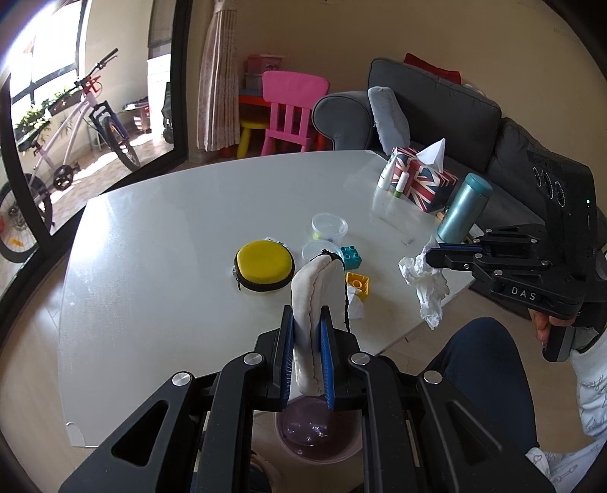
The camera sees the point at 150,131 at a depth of 178.2 centimeters.
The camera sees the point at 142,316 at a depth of 24.4 centimeters.
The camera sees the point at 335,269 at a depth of 13.0 centimeters.
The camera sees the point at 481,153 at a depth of 95.1 centimeters.
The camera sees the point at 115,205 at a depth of 37.6 centimeters.
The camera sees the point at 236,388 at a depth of 6.2 centimeters.
